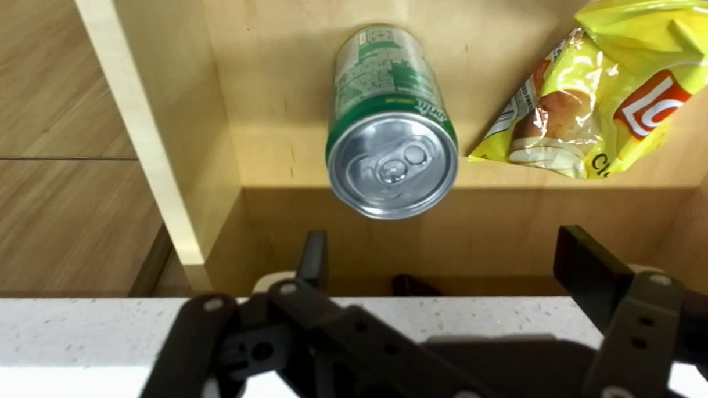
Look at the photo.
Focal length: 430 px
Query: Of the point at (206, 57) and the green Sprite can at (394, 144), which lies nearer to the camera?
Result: green Sprite can at (394, 144)
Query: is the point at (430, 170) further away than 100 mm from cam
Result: yes
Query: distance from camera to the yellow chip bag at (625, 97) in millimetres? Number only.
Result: 202
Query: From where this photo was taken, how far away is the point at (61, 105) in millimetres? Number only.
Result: 410
